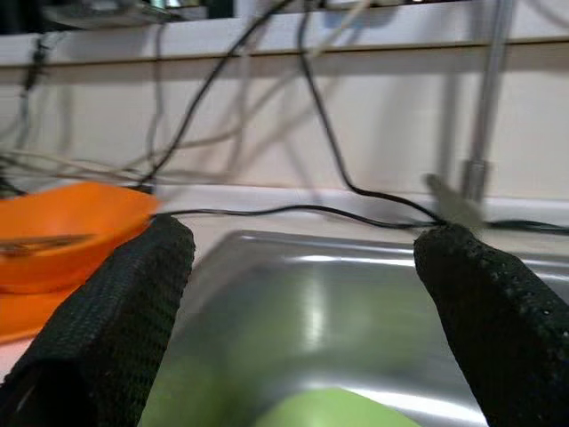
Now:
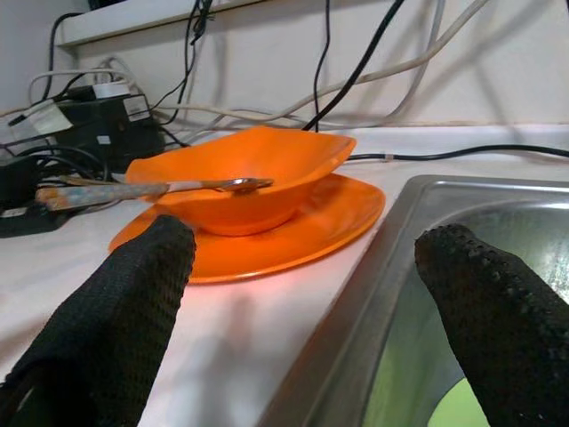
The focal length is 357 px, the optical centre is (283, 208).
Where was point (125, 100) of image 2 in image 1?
out of view
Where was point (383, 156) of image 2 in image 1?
[214, 211]
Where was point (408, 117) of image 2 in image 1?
[237, 178]
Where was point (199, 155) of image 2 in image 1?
[14, 208]
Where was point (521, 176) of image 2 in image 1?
[314, 232]
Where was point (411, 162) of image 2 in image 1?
[237, 217]
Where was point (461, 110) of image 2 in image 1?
[277, 174]
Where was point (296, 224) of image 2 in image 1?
hidden
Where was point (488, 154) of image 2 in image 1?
[297, 212]
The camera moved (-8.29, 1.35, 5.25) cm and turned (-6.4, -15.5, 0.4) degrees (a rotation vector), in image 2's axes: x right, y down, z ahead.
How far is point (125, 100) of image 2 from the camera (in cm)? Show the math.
Same point in image 1: out of view, so can't triangulate
Depth ≈ 54.4 cm
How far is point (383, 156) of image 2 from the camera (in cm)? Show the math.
Same point in image 1: (214, 211)
Lens distortion: small
Corrected for the turn = (214, 211) rotated by (6.4, 15.5, -0.4) degrees = (311, 171)
Parallax in x = 311 - 383 = -72 px
Pixels from centre = 311 - 283 = 28 px
Depth = (focal length * move right - pixels from centre * move ahead) / parallax = (357 * (-8.29) - 28 * 5.25) / (-72) = (-2959.53 - 147) / (-72) = -3106.53 / (-72) = 43.1 cm
